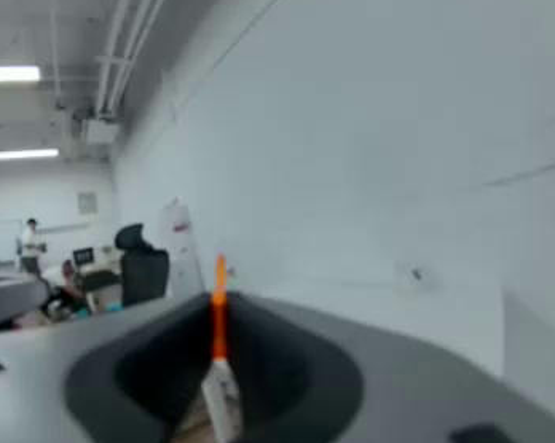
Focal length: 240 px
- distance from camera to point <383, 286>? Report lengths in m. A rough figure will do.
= 0.9
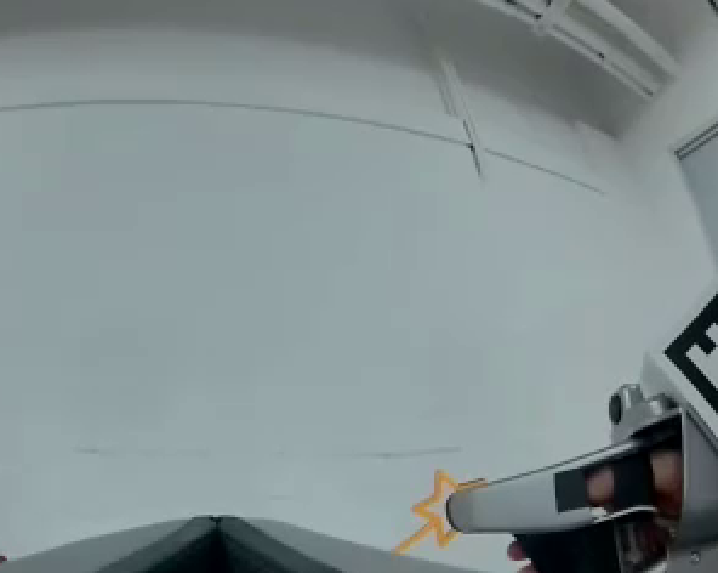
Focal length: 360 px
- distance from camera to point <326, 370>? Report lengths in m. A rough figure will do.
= 0.9
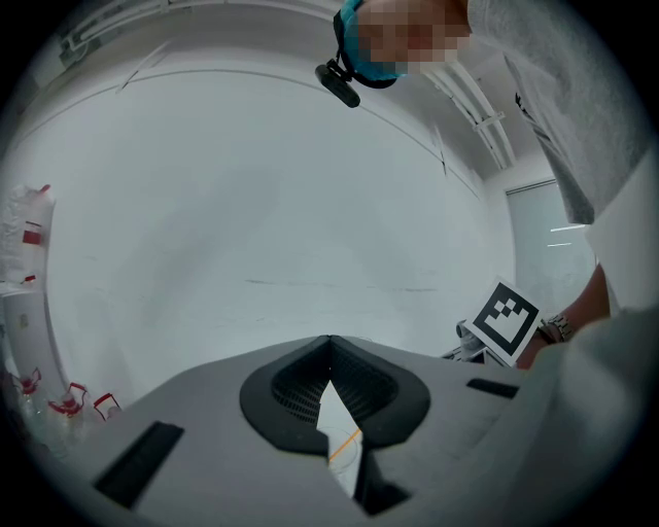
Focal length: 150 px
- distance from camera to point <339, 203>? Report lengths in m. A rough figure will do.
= 0.6
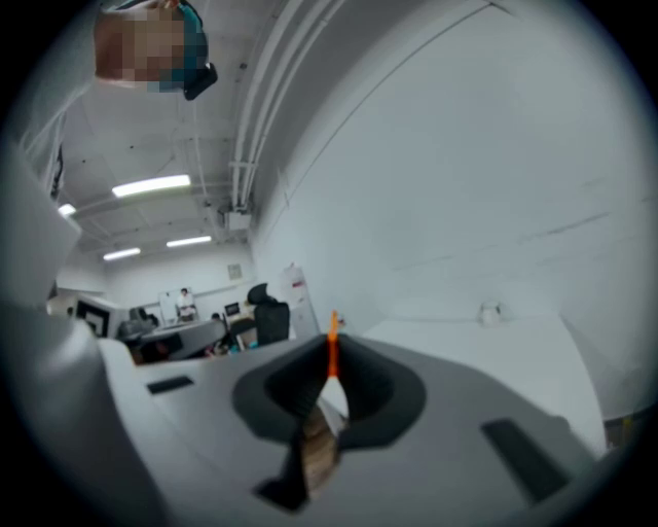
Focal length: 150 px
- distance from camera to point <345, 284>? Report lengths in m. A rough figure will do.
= 1.2
